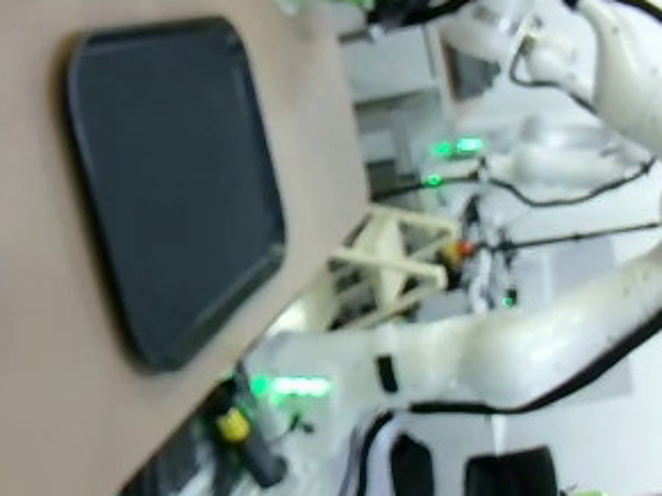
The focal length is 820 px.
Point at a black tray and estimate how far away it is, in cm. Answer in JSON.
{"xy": [176, 183], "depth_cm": 70.0}
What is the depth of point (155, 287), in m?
0.65
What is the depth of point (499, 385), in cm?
107.0
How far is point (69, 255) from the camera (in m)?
0.55
